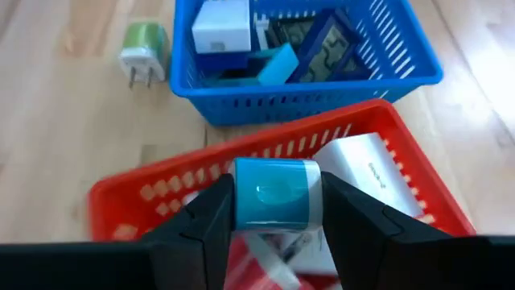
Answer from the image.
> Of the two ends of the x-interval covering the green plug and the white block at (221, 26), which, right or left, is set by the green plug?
left
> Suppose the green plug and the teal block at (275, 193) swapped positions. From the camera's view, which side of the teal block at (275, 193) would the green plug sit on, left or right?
right
